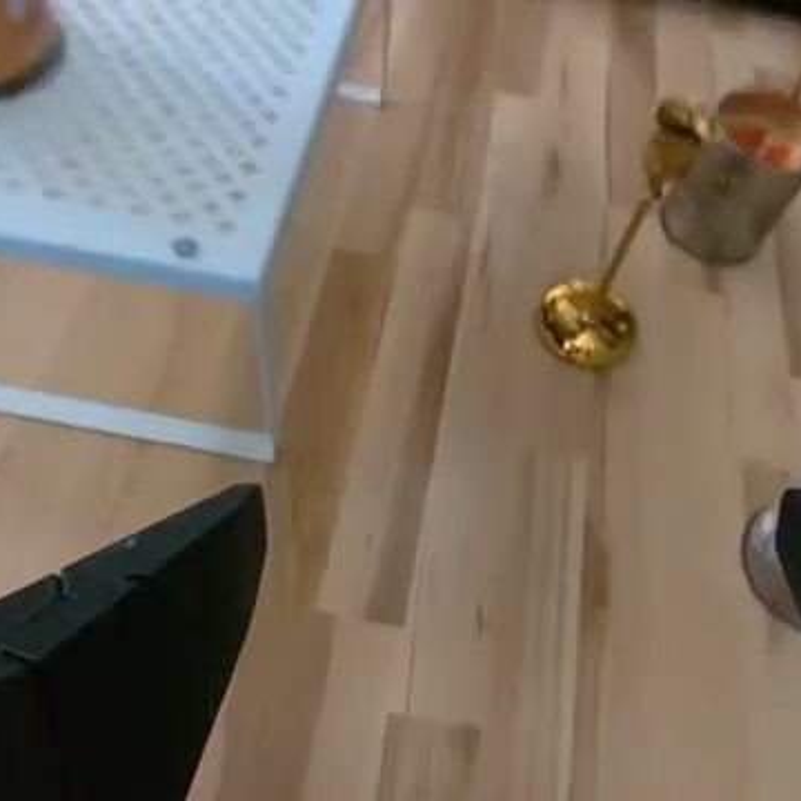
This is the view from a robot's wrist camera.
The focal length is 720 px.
Between the shorter gold candle stick holder at (588, 325) and the white rack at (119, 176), the end effector is closest to the white rack.
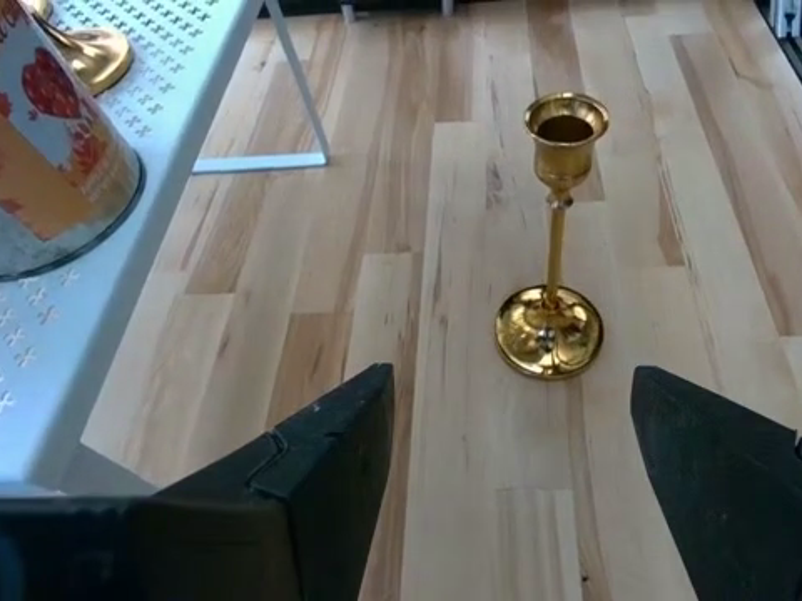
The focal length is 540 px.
Between the gold holder at (548, 323) and the metal candle tin at (32, 161), the end effector is closest to the metal candle tin.
